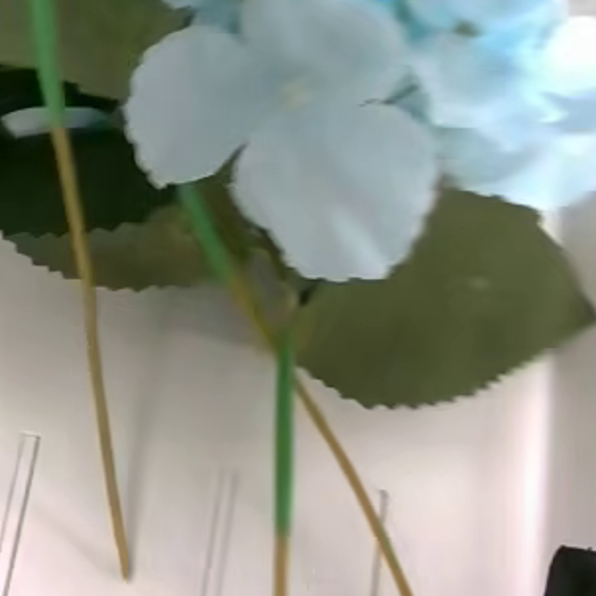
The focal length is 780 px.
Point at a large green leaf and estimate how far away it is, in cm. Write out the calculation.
Pixel: (476, 294)
Edge pixels: (325, 381), (549, 239)
Apparent span = sqrt((549 - 325)^2 + (381 - 239)^2) = 265 px
Actual span ≈ 8.9 cm
Distance = focal length * actual span / apparent span = 780 * 8.9 / 265 = 26.2 cm
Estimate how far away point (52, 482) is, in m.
0.222
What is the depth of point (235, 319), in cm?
24.2
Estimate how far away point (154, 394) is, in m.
0.233
